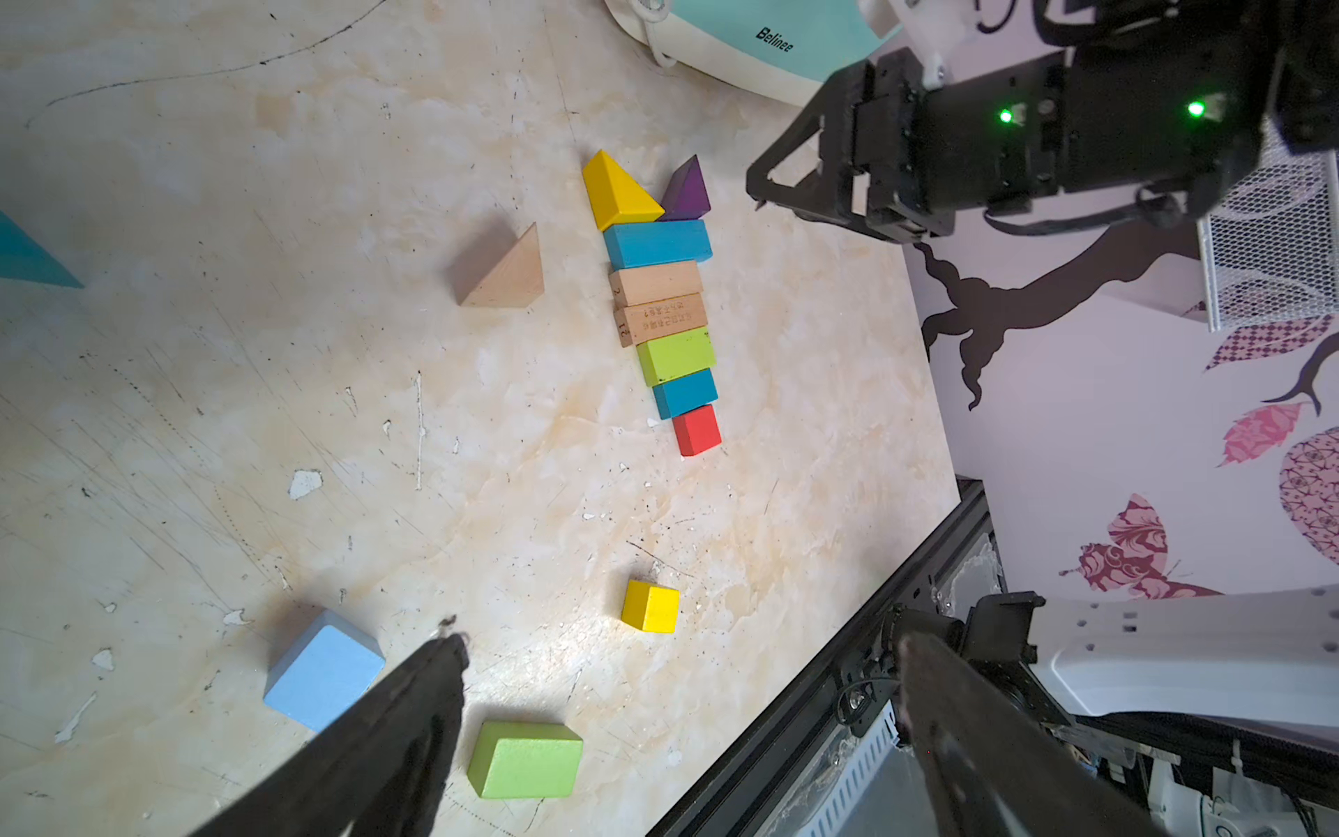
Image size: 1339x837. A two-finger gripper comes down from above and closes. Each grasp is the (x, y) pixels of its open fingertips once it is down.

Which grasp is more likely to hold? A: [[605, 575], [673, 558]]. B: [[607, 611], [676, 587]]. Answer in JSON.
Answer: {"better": "B", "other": "slips"}

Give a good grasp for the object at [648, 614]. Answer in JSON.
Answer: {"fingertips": [[642, 652], [652, 555]]}

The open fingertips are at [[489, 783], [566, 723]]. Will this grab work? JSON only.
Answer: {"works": false, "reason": "too_narrow"}

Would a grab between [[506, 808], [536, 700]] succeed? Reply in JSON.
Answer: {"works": true}

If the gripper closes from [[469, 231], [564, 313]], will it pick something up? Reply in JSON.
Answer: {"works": true}

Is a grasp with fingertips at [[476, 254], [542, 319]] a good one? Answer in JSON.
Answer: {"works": true}

